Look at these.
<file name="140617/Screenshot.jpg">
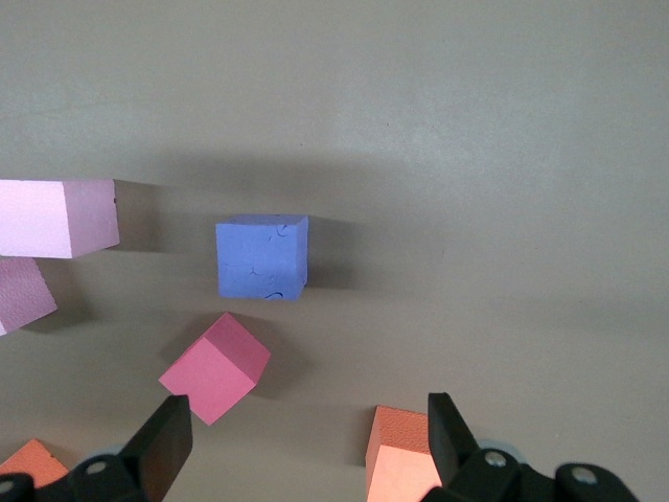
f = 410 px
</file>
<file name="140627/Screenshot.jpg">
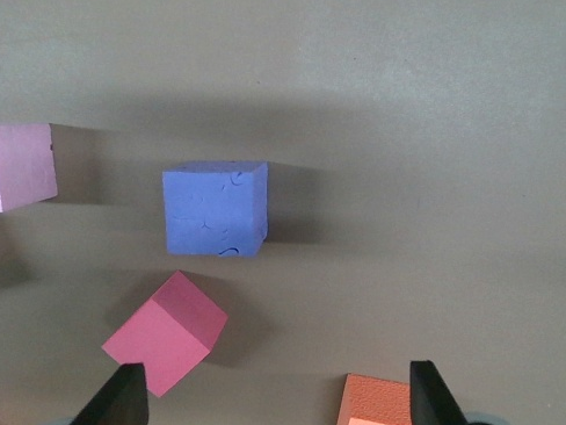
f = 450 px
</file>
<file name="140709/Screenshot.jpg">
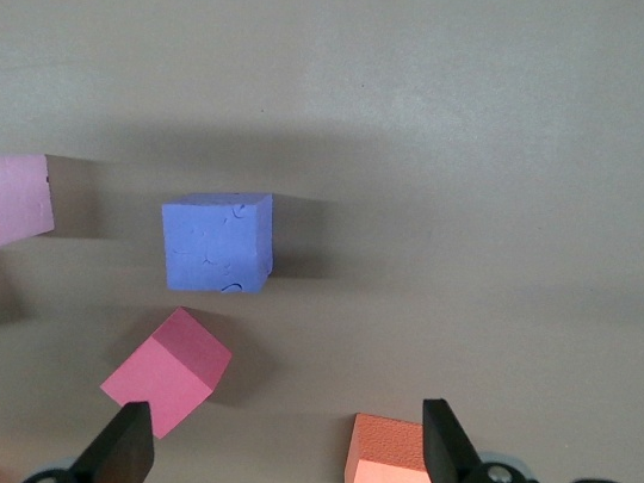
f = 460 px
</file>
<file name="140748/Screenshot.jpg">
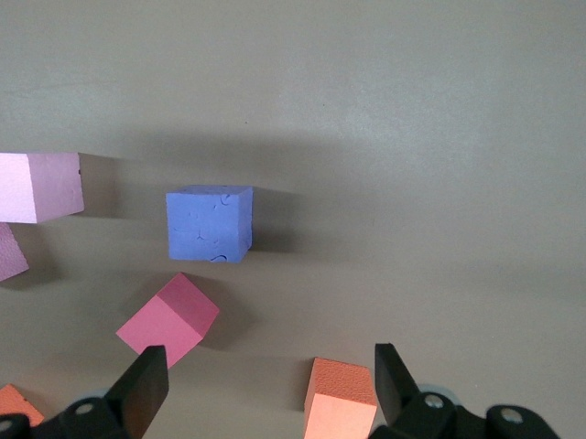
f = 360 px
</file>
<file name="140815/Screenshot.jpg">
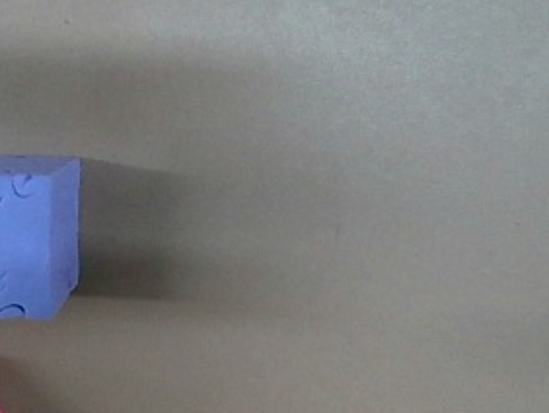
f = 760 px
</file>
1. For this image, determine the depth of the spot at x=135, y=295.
0.354 metres
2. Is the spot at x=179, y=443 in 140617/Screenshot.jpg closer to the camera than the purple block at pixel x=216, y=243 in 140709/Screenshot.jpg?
yes
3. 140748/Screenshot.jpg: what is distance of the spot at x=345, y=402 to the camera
0.328 metres
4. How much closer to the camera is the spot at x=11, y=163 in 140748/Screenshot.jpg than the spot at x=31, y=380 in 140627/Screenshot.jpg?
0.139 metres
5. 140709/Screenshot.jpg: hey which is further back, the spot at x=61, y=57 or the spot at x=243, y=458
the spot at x=243, y=458
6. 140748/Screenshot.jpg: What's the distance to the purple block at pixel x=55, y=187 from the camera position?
0.321 metres
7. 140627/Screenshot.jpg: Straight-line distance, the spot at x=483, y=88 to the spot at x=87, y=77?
0.303 metres
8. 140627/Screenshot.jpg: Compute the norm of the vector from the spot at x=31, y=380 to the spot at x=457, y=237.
0.403 metres
